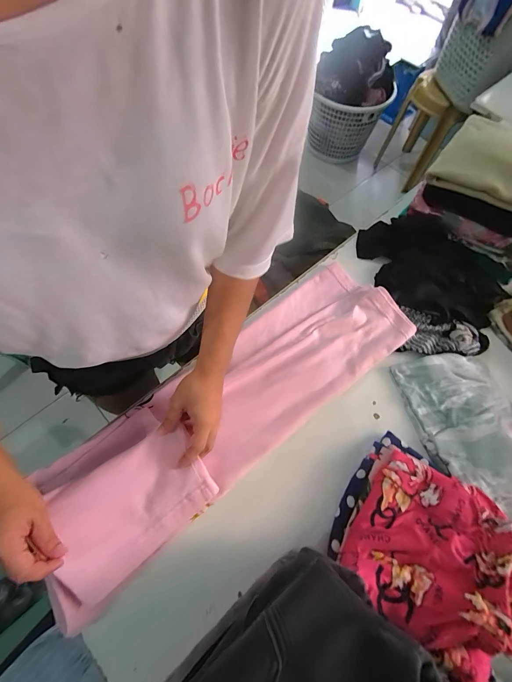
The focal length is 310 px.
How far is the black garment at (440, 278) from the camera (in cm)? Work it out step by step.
Endpoints: (374, 224), (489, 326)
Actual size ≈ 29.4 cm
Size in pixels = √((489 - 374)² + (326 - 224)²) = 154 px
Distance = focal length · actual size / size in pixels = 310 · 29.4 / 154 = 59.2 cm
